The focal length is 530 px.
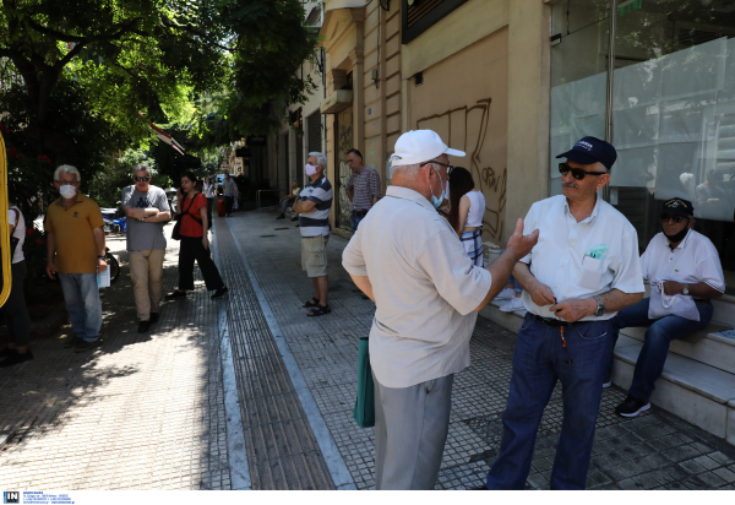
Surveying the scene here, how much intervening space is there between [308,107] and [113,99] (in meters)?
9.54

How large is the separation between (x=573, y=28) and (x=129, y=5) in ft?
17.1

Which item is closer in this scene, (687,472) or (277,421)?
(687,472)

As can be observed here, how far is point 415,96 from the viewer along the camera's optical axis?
386 inches

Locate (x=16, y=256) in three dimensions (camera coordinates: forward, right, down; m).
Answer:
(5.02, -3.33, 0.04)

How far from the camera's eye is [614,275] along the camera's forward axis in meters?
2.58

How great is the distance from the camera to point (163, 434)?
3678 mm

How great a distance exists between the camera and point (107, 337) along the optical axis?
5926mm

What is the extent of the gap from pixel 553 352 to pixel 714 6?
12.3 feet

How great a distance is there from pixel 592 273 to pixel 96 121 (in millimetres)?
8828

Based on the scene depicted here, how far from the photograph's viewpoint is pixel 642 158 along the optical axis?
202 inches

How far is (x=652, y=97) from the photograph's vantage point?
5.00 metres

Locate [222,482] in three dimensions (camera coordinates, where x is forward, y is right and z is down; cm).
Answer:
(310, -85, 135)

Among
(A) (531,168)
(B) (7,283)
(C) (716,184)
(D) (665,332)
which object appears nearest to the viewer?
(B) (7,283)

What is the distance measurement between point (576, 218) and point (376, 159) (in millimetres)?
9106

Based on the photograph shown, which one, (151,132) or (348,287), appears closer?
(348,287)

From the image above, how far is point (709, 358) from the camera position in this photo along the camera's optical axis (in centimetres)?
394

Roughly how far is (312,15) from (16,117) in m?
12.2

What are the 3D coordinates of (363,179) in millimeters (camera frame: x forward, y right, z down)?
(7164, -58, -988)

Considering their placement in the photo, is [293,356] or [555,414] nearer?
[555,414]

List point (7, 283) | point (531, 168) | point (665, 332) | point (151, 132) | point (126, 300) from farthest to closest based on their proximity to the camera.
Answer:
point (151, 132)
point (126, 300)
point (531, 168)
point (665, 332)
point (7, 283)

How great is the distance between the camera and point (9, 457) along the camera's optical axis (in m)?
3.43

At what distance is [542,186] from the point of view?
6.14 m
